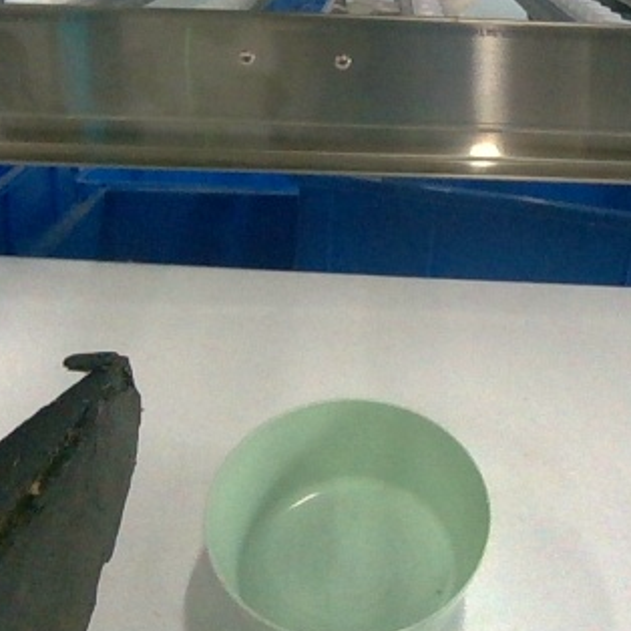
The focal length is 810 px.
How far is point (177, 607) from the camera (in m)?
0.337
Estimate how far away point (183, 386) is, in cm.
45.1
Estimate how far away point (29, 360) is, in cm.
46.8
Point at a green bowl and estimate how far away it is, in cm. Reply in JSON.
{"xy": [346, 543], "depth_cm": 36.8}
